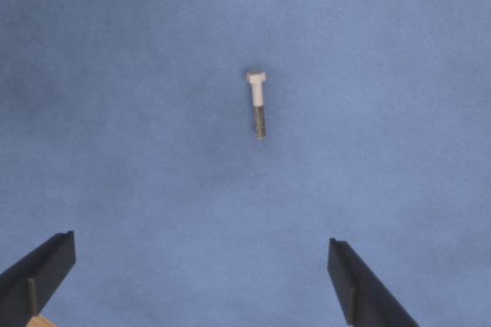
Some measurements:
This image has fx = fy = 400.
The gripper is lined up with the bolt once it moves 0.7 in right and 1.5 in up.
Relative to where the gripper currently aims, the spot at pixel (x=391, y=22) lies 2.5 in right and 2.6 in up.
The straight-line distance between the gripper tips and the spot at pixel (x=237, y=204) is 2.6 in.
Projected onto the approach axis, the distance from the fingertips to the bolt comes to 1.8 in.
